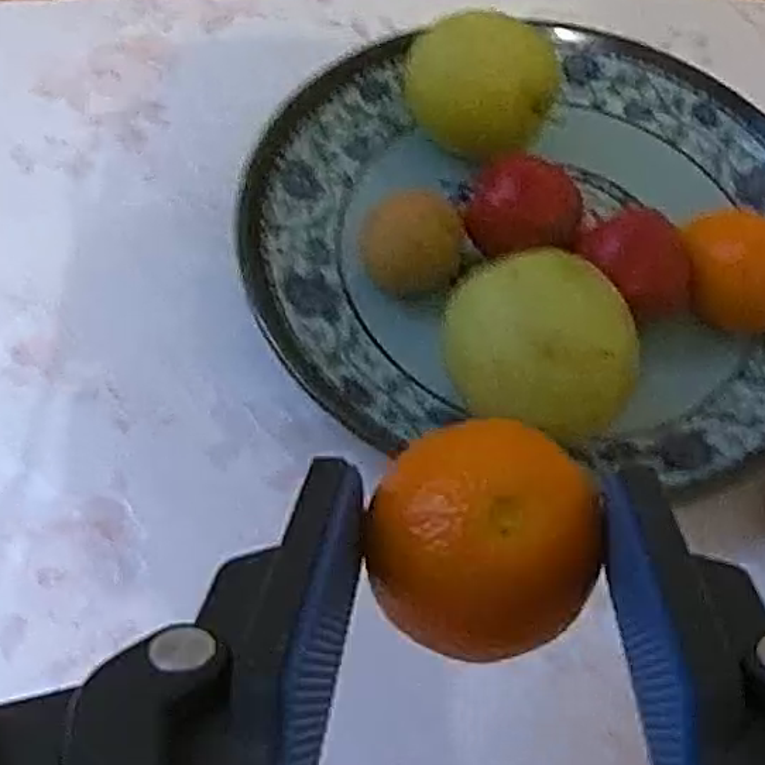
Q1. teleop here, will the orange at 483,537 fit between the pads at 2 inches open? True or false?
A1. True

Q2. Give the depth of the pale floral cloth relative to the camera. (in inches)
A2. 7.6 inches

